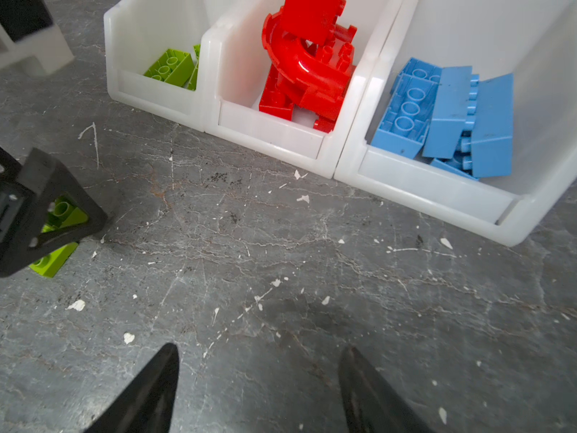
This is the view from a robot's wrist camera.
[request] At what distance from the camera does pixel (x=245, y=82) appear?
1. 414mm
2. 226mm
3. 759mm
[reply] 2
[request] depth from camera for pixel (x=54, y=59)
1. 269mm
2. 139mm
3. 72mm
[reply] 2
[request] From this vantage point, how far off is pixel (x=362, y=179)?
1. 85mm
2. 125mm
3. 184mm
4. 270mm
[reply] 3
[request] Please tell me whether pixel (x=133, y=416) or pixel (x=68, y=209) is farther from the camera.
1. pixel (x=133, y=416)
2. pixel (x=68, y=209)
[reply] 2
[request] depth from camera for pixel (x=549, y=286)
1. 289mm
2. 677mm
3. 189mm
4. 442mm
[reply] 3
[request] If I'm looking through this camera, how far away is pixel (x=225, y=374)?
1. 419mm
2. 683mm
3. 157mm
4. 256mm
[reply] 3
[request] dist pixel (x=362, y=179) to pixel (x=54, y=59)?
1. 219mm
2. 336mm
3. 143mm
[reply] 1
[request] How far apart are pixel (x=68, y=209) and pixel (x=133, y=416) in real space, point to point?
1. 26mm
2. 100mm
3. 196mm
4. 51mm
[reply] 3
